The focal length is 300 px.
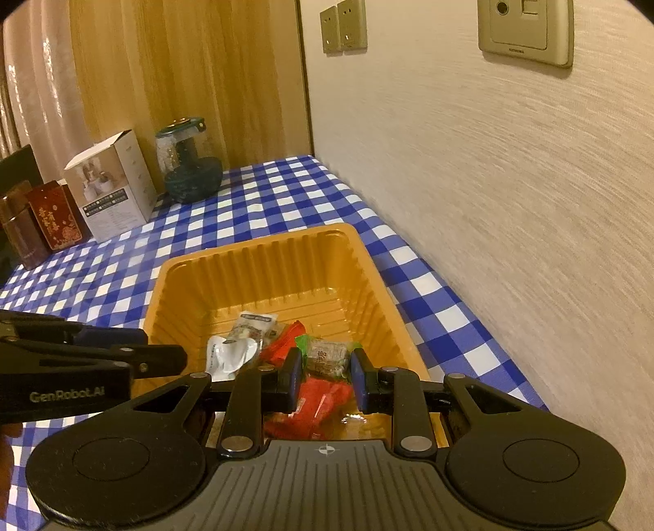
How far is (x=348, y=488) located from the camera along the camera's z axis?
1.78 inches

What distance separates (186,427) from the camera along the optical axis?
0.061m

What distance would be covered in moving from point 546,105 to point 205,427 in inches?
9.77

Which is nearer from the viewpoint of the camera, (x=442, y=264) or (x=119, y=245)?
(x=442, y=264)

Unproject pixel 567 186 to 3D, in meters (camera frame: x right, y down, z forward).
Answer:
(0.160, -0.063, 0.147)

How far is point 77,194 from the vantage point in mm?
431

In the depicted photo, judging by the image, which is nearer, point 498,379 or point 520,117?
point 520,117

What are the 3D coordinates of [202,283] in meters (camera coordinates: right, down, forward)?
(-0.133, 0.001, 0.315)

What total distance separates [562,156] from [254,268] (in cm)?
29.9

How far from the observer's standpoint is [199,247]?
0.438m

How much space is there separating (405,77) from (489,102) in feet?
0.424

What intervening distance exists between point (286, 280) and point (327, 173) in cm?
34.1

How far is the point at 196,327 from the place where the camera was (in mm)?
302

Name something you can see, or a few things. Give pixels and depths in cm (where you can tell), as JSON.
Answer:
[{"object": "green glass jar", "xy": [188, 163]}, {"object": "dark red box", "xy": [53, 217]}, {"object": "white box", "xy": [110, 184], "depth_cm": 44.9}, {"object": "wall", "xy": [511, 204], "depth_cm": 20.6}]

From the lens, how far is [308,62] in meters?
0.532

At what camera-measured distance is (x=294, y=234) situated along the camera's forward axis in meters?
0.317

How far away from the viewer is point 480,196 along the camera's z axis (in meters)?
0.240

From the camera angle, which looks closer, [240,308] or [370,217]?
[240,308]
